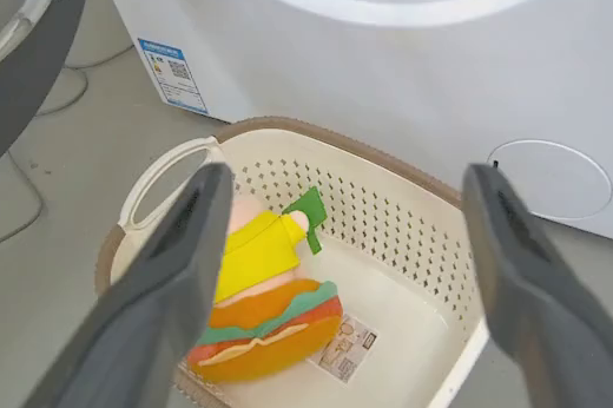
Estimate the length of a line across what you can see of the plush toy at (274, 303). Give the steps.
True span ≈ 17.1 cm
Opposite edges: (253, 378), (307, 193)
Span in the image = √((307 - 253)² + (378 - 193)²) = 193 px
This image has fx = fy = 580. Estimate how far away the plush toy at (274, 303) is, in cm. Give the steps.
Distance from the camera = focal length · true span / span in the image = 580 · 17.1 / 193 = 51.4 cm
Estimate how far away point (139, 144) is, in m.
0.777
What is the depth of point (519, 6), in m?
0.420
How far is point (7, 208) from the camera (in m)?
0.732
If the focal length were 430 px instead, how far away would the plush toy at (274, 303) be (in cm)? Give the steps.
Distance from the camera = focal length · true span / span in the image = 430 · 17.1 / 193 = 38.1 cm
